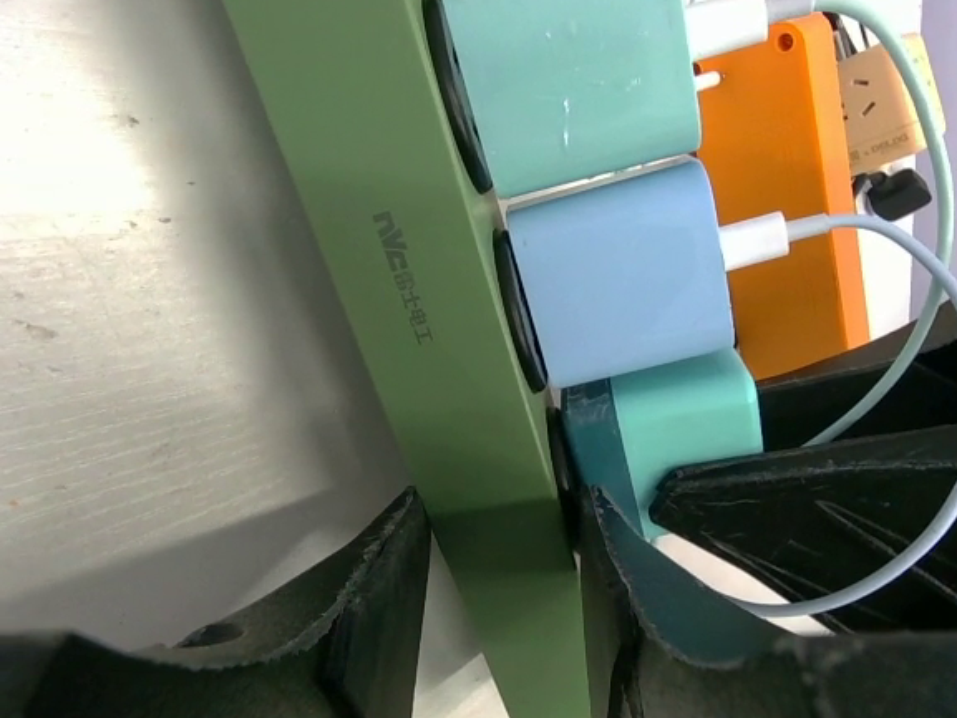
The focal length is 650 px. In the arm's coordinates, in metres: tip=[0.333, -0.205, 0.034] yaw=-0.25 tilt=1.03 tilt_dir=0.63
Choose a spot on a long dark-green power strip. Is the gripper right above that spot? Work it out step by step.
Long dark-green power strip: at (337, 52)
Where the gripper would land: (505, 495)
Error right in the picture ≈ -0.046 m
Error up in the picture ≈ 0.081 m
Picture right, in the arm's axes = (cos(yaw), sin(yaw)) = (cos(-0.25), sin(-0.25)) = (0.969, -0.247)
Picture up, in the arm's axes = (-sin(yaw), cos(yaw)) = (0.247, 0.969)
Move = error right × picture right + error up × picture up = -0.046 × (0.969, -0.247) + 0.081 × (0.247, 0.969) = (-0.025, 0.090) m
Target = tip + move = (0.333, -0.205) + (-0.025, 0.090) = (0.308, -0.115) m
Distance to move = √((-0.025)² + 0.090²) = 0.093 m
Lined up (within 0.02 m)? 0.093 ≥ 0.02, so no
